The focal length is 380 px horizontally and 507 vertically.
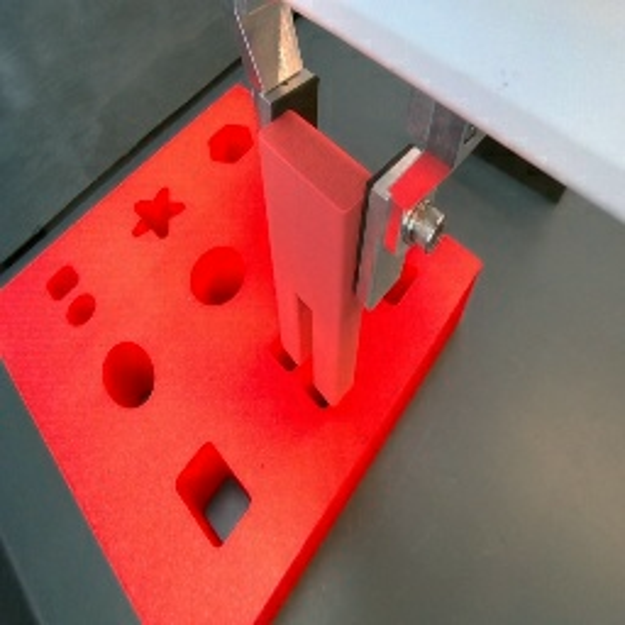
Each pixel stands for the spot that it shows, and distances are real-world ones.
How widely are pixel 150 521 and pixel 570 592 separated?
222 millimetres

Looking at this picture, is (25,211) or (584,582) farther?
(25,211)

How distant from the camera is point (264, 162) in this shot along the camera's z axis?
0.126 meters

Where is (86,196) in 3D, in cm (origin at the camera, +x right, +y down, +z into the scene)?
(-20.3, -8.3, 35.3)

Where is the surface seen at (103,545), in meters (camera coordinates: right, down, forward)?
(-0.096, 0.083, 0.181)

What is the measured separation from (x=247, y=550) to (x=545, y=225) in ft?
0.952

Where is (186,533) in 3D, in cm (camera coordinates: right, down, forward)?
(-5.6, 7.8, 18.1)

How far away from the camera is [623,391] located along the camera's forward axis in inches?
9.72

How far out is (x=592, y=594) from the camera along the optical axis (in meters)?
0.203

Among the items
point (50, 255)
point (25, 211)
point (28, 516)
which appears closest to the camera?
point (28, 516)

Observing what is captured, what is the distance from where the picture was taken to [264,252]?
9.79 inches

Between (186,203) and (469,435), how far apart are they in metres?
0.224

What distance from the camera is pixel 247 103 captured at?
12.33 inches

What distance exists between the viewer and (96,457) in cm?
20.0

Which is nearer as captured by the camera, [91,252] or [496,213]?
[91,252]

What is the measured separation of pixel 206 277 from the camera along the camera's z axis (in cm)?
26.1

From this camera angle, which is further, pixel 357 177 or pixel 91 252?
pixel 91 252

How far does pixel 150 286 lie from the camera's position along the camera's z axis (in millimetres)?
243

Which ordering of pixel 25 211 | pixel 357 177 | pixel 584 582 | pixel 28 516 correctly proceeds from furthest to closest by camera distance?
1. pixel 25 211
2. pixel 28 516
3. pixel 584 582
4. pixel 357 177

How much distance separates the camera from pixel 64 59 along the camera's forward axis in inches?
13.19

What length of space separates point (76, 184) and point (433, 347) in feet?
1.068

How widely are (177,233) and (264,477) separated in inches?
5.57

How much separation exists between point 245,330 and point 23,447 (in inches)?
6.71
